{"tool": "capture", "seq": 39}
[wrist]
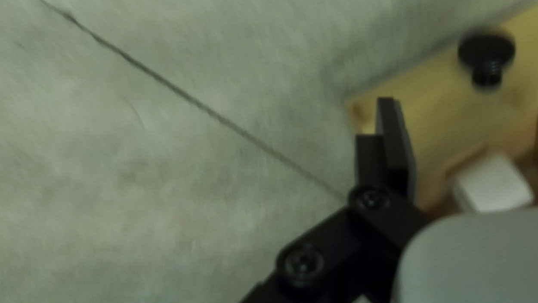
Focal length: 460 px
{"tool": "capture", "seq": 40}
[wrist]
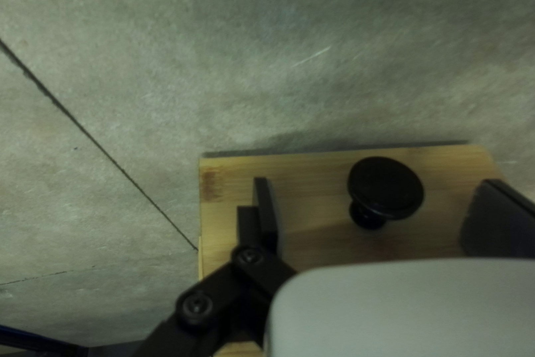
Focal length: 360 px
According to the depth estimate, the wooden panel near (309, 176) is 182 mm from the camera.
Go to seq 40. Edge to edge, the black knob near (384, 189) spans 31 mm.
